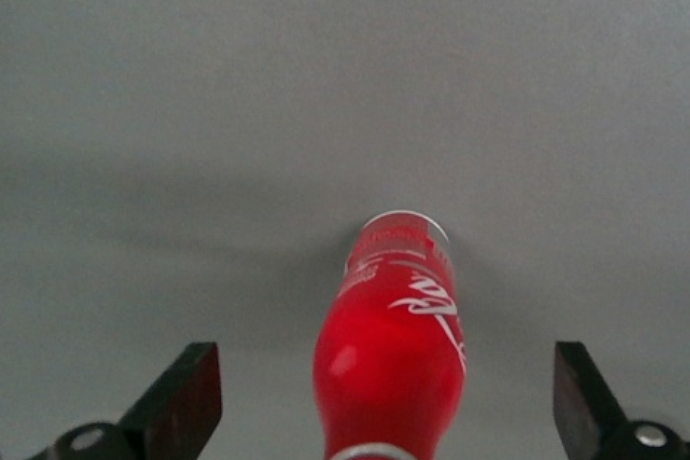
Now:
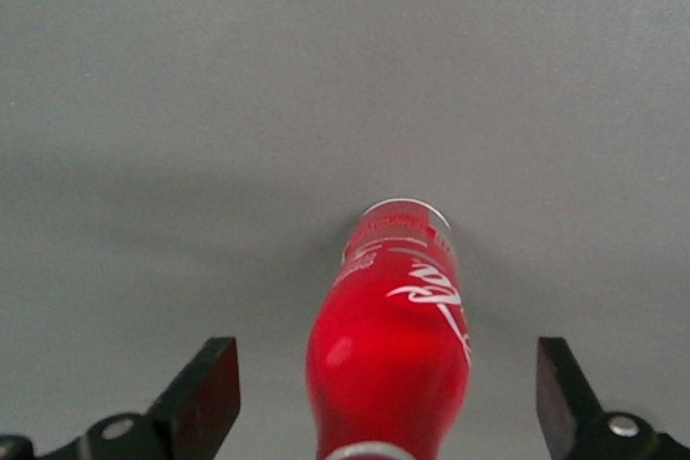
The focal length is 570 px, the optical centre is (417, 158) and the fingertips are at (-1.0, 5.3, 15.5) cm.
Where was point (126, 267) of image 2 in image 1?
[135, 272]
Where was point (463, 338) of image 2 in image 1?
[459, 346]
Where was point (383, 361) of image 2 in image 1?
[384, 369]
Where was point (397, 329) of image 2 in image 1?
[397, 339]
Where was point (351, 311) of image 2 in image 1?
[354, 321]
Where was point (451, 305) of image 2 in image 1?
[448, 316]
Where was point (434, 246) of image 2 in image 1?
[432, 259]
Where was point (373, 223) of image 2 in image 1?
[375, 235]
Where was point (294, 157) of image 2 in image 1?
[298, 169]
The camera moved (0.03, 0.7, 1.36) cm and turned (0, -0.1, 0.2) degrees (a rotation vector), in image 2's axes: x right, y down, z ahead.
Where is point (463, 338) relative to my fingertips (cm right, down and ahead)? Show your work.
Match in image 1: (459, 346)
Lens distortion: small
Without the rotation = (459, 346) rotated by (0, 0.1, -0.2) degrees = (461, 346)
Parallax in y = 346 - 338 = 8 px, too small to triangulate
Depth ≈ 18.0 cm
Right of the camera = (x - centre x) × depth / focal length = (463 - 417) × 18.0 / 570 = 1.5 cm
Down from the camera = (y - centre y) × depth / focal length = (338 - 158) × 18.0 / 570 = 5.7 cm
From the fingertips = (right, down, depth) - fingertips = (1.5, 5.7, 18.0) - (-1.0, 5.3, 15.5) = (2.5, 0.4, 2.5) cm
Between the fingers? no
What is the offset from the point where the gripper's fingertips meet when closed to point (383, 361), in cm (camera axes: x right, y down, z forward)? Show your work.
Match in image 1: (384, 369)
Lens distortion: small
Without the rotation = (384, 369) rotated by (0, 0.1, -0.2) degrees = (386, 369)
Parallax in y = 369 - 361 = 8 px, too small to triangulate
Depth ≈ 15.5 cm
Right of the camera = (x - centre x) × depth / focal length = (383 - 417) × 15.5 / 570 = -0.9 cm
Down from the camera = (y - centre y) × depth / focal length = (361 - 158) × 15.5 / 570 = 5.5 cm
From the fingertips = (right, down, depth) - fingertips = (-0.9, 5.5, 15.5) - (-1.0, 5.3, 15.5) = (0.1, 0.2, 0.0) cm
Between the fingers? yes
